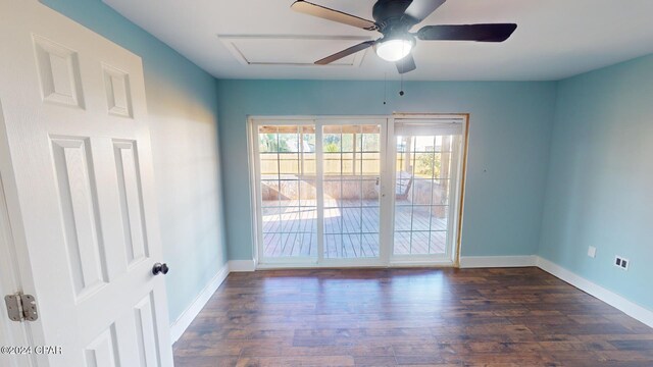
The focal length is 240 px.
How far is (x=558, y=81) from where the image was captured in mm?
2914

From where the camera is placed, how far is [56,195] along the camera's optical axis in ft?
2.78

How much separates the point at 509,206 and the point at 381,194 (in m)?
1.68

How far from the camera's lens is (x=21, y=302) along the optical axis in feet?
2.49

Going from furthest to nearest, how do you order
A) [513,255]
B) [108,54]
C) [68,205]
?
[513,255]
[108,54]
[68,205]

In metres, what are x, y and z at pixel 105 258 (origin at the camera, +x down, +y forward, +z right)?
(0.33, 1.05, -0.96)

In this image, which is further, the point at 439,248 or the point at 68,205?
the point at 439,248

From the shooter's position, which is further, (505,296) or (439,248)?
(439,248)

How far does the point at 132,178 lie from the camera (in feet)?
3.97

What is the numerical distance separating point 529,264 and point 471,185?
1344 mm

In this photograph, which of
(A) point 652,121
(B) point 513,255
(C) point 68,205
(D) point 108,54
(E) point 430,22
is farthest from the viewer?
(B) point 513,255

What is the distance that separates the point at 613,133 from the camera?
2385mm

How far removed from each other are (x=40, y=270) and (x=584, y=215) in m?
4.22

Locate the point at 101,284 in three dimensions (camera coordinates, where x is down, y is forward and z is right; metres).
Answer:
(0.43, 1.02, -0.96)

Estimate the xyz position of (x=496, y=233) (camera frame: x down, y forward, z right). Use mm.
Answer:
(663, 3154, 2232)

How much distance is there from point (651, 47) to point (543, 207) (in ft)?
6.03

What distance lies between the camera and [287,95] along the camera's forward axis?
9.44 ft

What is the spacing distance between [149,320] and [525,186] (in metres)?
4.02

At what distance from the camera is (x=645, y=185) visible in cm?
216

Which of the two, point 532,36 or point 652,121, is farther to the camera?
point 652,121

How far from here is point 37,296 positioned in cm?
77

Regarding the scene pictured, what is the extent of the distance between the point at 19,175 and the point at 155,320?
3.32ft

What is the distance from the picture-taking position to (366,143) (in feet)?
10.0
